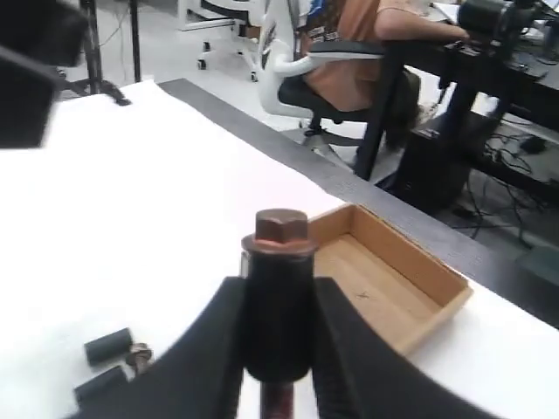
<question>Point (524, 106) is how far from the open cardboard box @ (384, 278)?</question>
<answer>I'd say 93.3 centimetres.</answer>
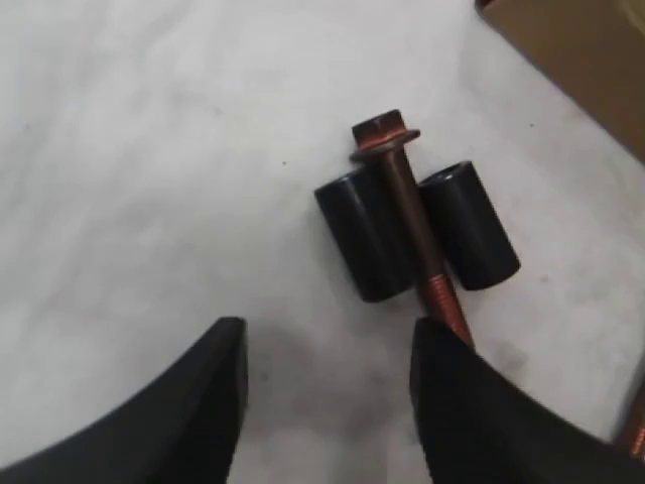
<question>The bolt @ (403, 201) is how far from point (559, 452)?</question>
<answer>I'd say 8.0 centimetres.</answer>
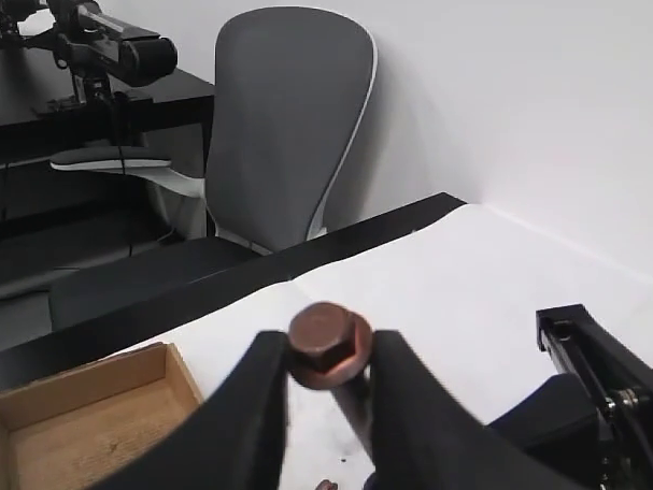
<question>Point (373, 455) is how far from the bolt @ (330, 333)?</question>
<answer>I'd say 2.7 centimetres.</answer>
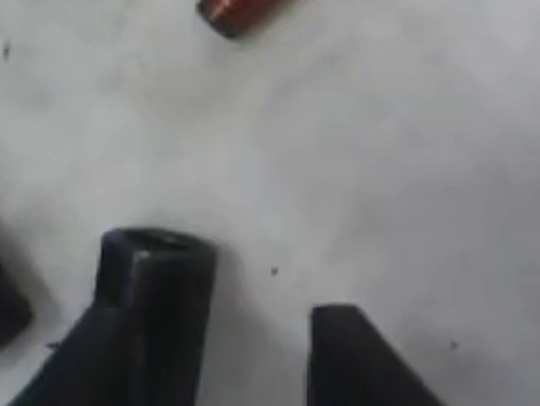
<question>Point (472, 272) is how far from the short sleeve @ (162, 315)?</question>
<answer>I'd say 4.9 centimetres.</answer>
